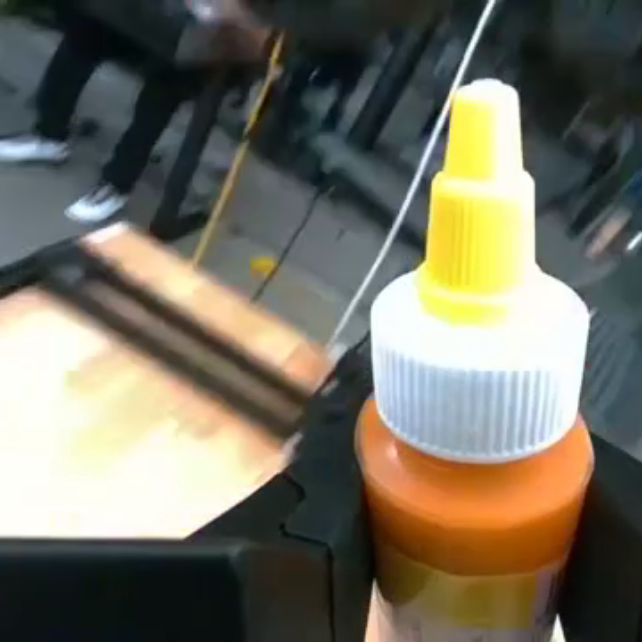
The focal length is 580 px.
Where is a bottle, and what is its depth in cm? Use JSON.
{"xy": [473, 439], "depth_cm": 7.2}
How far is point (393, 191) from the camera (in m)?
0.955
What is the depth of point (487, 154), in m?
0.068
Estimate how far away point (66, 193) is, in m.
2.259
